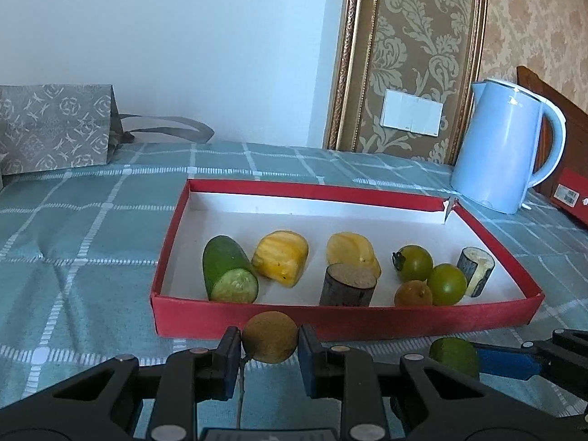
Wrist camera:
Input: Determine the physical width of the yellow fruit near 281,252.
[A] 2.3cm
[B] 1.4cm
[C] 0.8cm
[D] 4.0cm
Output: D
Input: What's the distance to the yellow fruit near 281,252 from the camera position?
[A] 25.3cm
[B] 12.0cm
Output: A
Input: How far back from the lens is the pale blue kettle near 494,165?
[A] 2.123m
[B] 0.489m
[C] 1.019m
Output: B
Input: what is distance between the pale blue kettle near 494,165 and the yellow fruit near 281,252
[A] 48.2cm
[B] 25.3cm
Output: A
